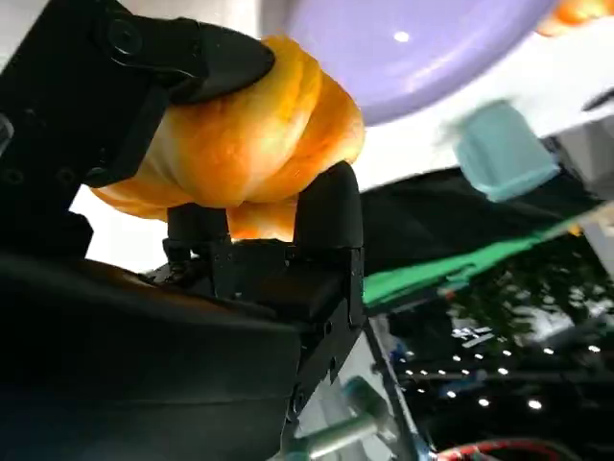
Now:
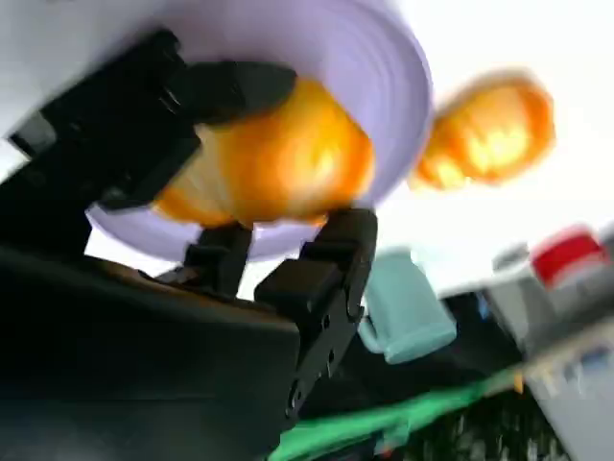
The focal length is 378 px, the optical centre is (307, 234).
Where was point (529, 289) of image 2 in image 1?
[597, 135]
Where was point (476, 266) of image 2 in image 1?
[568, 108]
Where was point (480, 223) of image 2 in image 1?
[588, 59]
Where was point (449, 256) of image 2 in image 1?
[545, 100]
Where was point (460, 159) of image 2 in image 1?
out of view
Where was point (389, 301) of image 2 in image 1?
[493, 147]
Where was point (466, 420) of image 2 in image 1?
[513, 269]
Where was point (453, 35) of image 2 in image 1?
out of view
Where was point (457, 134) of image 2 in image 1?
out of view
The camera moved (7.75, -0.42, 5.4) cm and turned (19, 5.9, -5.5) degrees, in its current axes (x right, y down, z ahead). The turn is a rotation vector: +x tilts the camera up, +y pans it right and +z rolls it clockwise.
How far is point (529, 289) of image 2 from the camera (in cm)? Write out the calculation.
Same point in image 1: (597, 135)
Lens distortion: small
Without the rotation = (597, 135) rotated by (-19, -5.9, 5.5) degrees = (537, 289)
Disparity in x = 537 - 529 = 8 px, too small to triangulate
Depth by eye ≈ 182.6 cm
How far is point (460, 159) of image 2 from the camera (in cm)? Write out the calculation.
Same point in image 1: out of view, so can't triangulate
Depth by eye ≈ 24.7 cm
